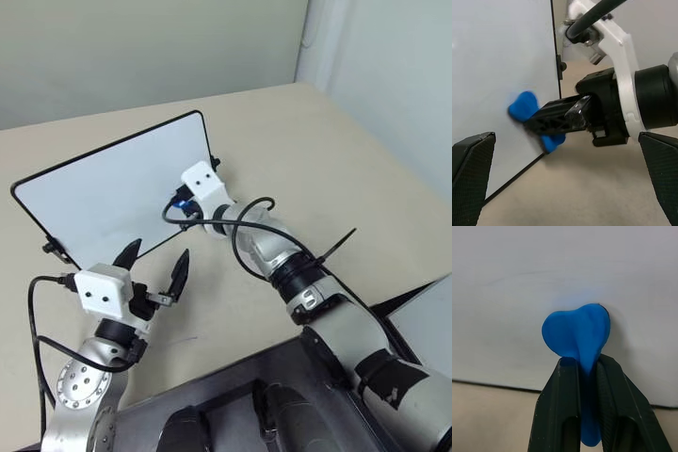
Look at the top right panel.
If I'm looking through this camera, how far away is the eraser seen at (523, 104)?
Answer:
20.9 centimetres
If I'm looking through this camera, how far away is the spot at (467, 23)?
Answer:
15.8 centimetres
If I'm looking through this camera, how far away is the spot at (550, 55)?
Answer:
25.2 centimetres
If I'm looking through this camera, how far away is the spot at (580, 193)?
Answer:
22.3 centimetres
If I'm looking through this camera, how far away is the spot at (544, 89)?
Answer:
24.8 centimetres
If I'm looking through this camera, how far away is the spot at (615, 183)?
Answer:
23.9 centimetres
